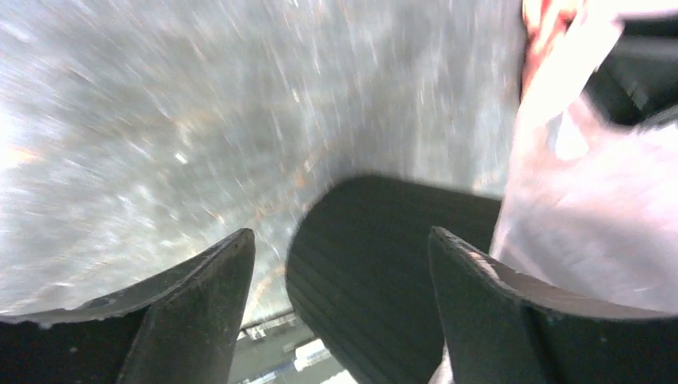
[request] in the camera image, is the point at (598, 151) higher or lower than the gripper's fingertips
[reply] higher
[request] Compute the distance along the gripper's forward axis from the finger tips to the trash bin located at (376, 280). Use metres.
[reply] 0.027
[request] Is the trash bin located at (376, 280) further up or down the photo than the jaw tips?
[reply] down
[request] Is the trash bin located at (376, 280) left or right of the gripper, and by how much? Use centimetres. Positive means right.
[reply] +2.5
